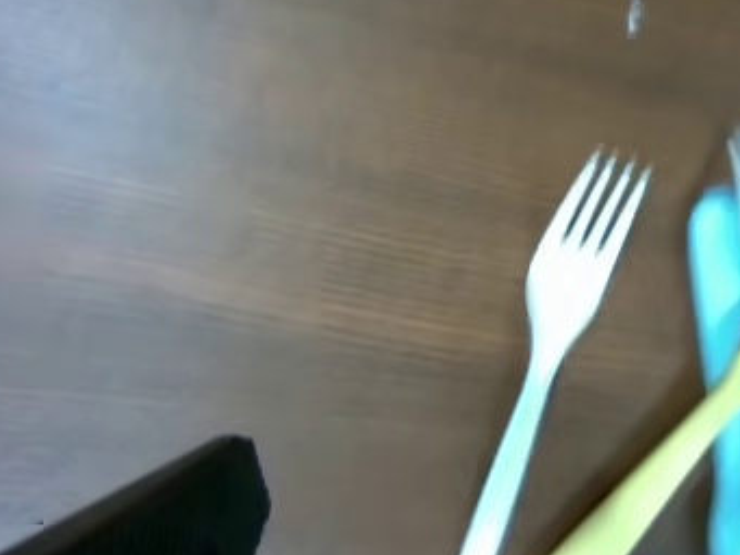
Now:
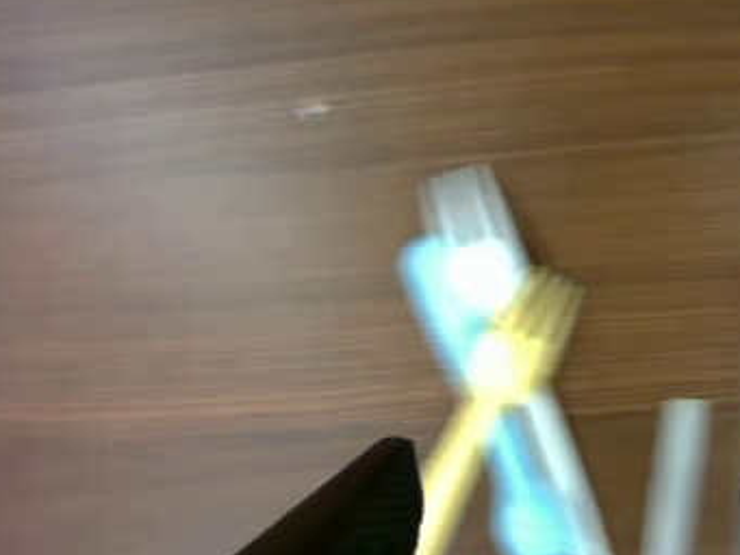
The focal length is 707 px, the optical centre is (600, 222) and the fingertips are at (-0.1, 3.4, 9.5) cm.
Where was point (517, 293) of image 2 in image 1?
out of view
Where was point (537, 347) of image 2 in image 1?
out of view
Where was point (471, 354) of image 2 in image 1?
out of view
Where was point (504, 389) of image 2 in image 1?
out of view
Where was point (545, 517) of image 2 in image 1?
out of view
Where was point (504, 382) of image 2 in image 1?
out of view
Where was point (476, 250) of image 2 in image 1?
out of view
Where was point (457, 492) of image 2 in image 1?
[684, 482]
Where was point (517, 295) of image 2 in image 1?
out of view
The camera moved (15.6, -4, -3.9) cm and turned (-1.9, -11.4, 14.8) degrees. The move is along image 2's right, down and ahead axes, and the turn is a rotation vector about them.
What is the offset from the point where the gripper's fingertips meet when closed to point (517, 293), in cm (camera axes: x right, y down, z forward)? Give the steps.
Match in image 1: out of view, so can't triangulate
Depth by eye ~ 27.3 cm
Right of the camera = (x - centre x) * depth / focal length = (517 - 600) * 27.3 / 707 = -3.2 cm
Down from the camera = (y - centre y) * depth / focal length = (293 - 222) * 27.3 / 707 = 2.7 cm
Offset = (right, down, depth) - fingertips = (-3.2, 2.7, 27.3) - (-0.1, 3.4, 9.5) = (-3.1, -0.7, 17.8) cm
Is that point where the fingertips would close? no
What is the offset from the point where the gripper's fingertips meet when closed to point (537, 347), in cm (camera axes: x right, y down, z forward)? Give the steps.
Match in image 1: out of view, so can't triangulate
Depth by eye ~ 27.4 cm
Right of the camera = (x - centre x) * depth / focal length = (537 - 600) * 27.4 / 707 = -2.4 cm
Down from the camera = (y - centre y) * depth / focal length = (347 - 222) * 27.4 / 707 = 4.8 cm
Offset = (right, down, depth) - fingertips = (-2.4, 4.8, 27.4) - (-0.1, 3.4, 9.5) = (-2.3, 1.4, 17.9) cm
Is that point where the fingertips would close? no
